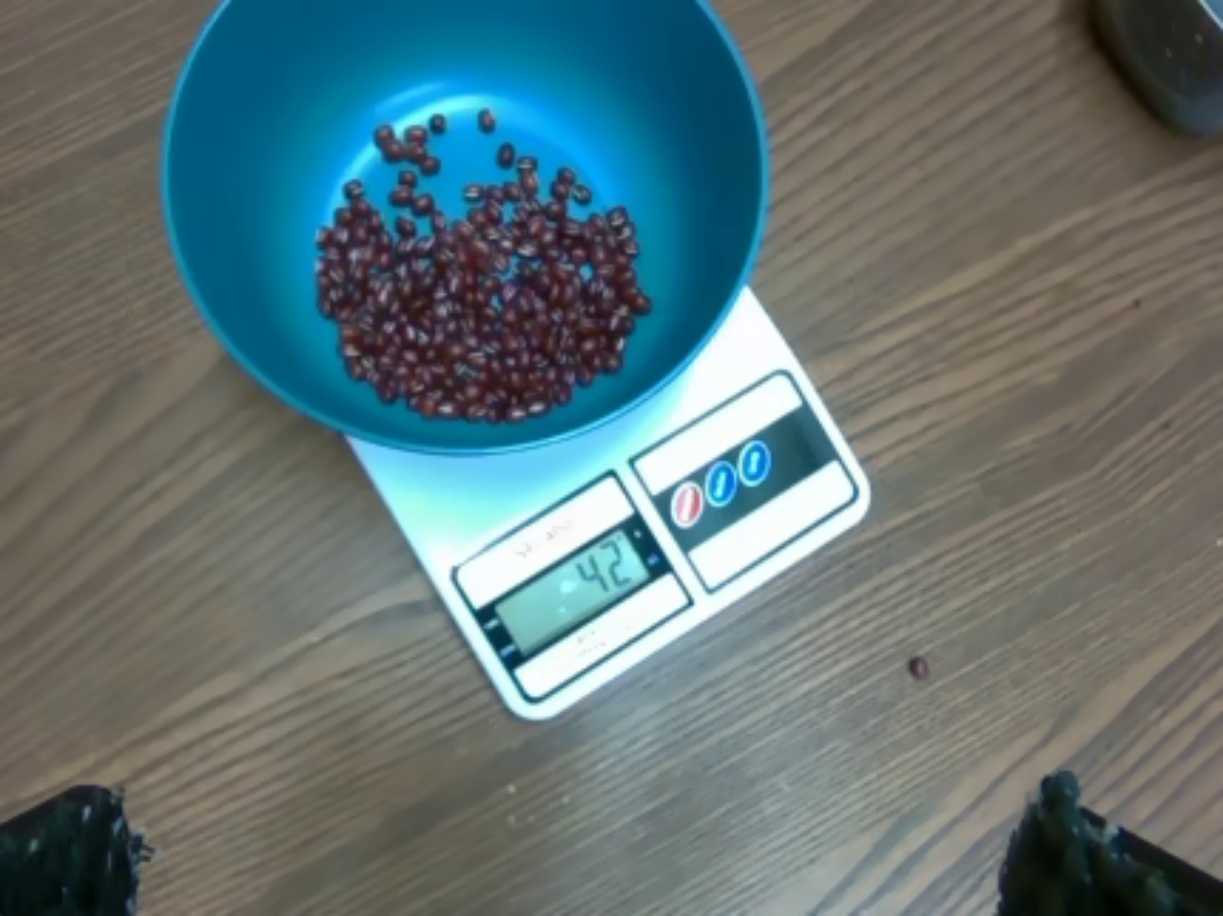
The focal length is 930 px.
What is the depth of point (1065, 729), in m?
0.34
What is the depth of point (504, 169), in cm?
32.2
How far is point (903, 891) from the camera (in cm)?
33.0
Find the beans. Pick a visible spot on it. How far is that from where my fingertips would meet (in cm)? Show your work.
Where the fingertips would meet: pixel (576, 841), depth ≈ 9.5 cm
Beans: pixel (482, 271), depth ≈ 31.1 cm
Ahead = object depth − fingertip depth = 31.1 − 9.5 = 21.6 cm
Right of the fingertips ≈ -3.4 cm
Down from the fingertips ≈ -11.5 cm
Distance = √(ahead² + right² + down²) = √(21.6² + (-3.4)² + (-11.5)²) = 24.7 cm
